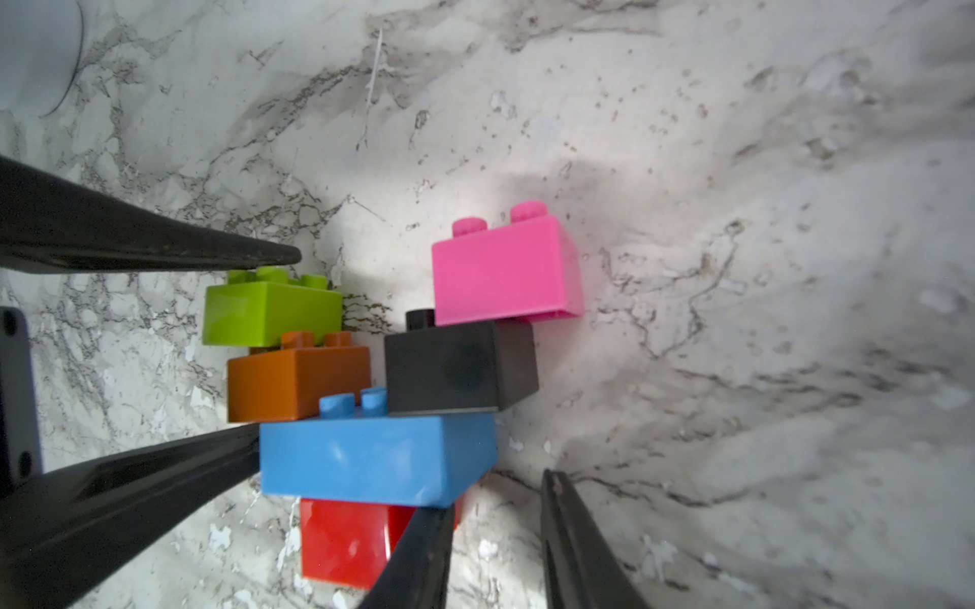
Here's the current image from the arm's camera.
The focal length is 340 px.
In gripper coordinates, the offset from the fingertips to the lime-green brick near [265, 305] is seven centimetres left, four centimetres up and three centimetres forward.
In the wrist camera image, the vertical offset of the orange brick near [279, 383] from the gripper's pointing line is two centimetres up.
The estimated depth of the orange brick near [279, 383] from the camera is ten centimetres.
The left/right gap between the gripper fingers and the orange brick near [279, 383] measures six centimetres left.
